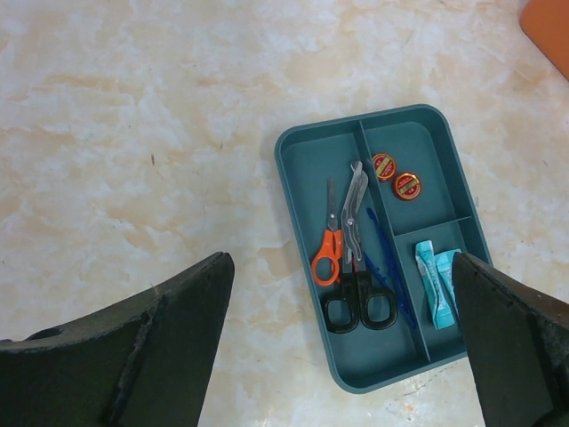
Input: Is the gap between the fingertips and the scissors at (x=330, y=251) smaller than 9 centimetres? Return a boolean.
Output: False
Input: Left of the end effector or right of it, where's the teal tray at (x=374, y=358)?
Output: Right.
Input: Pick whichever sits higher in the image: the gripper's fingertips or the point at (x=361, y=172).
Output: The point at (x=361, y=172).
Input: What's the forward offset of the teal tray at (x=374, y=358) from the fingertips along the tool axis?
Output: ~3.2 centimetres.
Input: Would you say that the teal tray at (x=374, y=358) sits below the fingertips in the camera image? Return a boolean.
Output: True.
